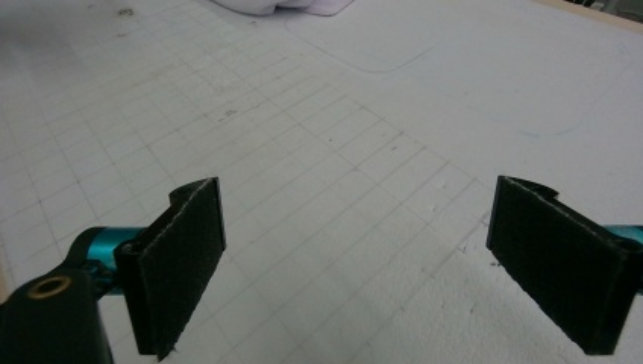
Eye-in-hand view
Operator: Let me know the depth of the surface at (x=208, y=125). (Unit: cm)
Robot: 25 centimeters
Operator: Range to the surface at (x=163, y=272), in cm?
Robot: 7 centimeters
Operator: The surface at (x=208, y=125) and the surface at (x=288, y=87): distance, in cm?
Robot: 7 centimeters
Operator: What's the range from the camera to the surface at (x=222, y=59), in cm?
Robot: 30 centimeters
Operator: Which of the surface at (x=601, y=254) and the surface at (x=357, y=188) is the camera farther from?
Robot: the surface at (x=357, y=188)
